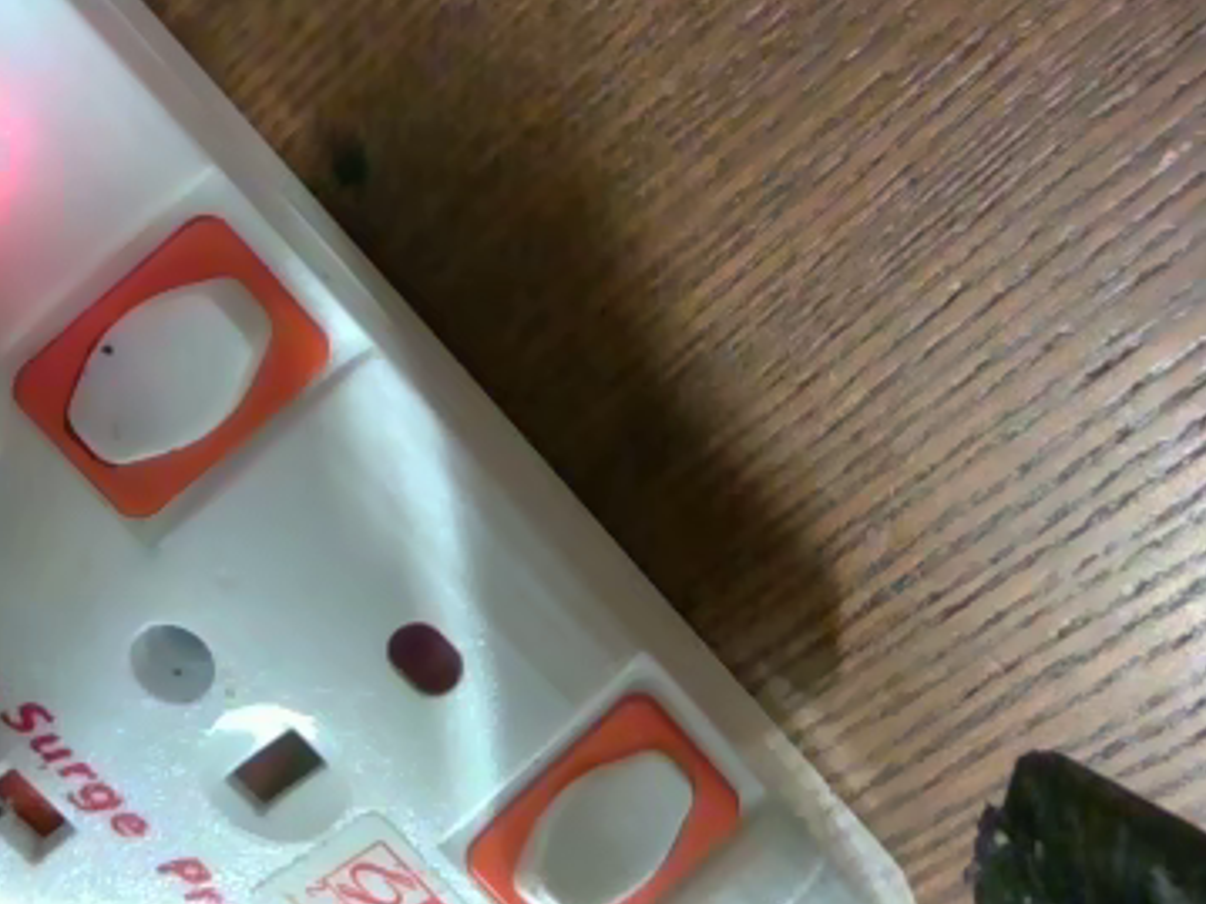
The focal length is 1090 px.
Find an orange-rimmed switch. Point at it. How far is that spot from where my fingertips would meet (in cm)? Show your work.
Where the fingertips would meet: pixel (481, 796), depth ≈ 9.5 cm
Orange-rimmed switch: pixel (623, 814), depth ≈ 9.4 cm
Forward = object depth − fingertip depth = 9.4 − 9.5 = -0.1 cm
Right of the fingertips ≈ 1.2 cm
Down from the fingertips ≈ 0.1 cm
Distance = √(forward² + right² + down²) = √((-0.1)² + 1.2² + 0.1²) = 1.2 cm
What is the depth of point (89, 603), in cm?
9.1
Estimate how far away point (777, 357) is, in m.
0.105
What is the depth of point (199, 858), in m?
0.097
